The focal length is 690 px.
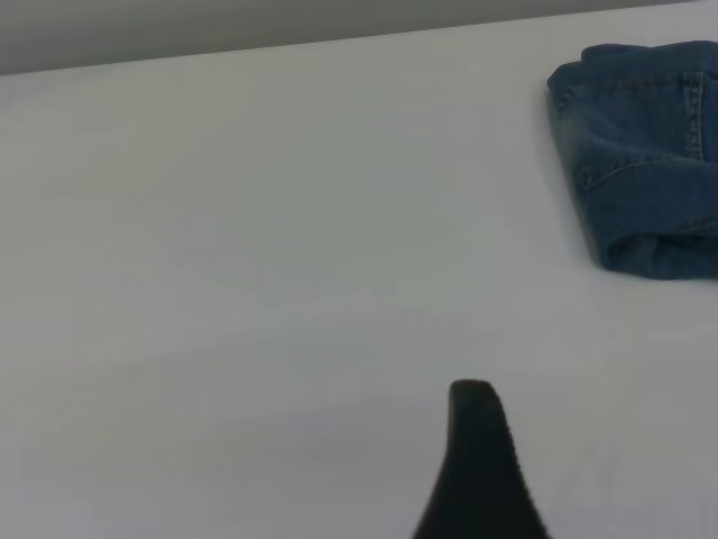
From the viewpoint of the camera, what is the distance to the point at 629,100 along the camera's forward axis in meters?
0.603

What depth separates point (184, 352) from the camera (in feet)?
1.622

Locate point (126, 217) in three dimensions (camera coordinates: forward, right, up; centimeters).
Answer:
(57.7, -20.0, 5.0)

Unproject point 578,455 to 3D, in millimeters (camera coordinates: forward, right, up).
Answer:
(467, 143, -120)

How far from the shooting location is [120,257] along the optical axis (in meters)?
0.550

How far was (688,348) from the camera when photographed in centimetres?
51.2

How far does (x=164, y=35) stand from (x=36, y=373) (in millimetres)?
398

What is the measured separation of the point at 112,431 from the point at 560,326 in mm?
328

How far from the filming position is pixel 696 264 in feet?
1.768

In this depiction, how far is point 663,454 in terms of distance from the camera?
0.467 m

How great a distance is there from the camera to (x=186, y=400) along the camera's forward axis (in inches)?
18.52

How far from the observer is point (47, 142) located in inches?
24.80

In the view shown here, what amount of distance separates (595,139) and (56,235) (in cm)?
45.2

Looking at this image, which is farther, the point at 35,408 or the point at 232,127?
the point at 232,127

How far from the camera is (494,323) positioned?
52.4 cm

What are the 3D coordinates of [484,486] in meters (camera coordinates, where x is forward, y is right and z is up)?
(0.090, 0.015, -0.027)

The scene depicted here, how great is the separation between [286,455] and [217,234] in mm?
202

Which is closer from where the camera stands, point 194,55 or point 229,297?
point 229,297

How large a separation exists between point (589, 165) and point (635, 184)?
0.042 metres

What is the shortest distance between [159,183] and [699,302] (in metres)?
0.452

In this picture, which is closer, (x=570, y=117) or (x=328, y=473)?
(x=328, y=473)
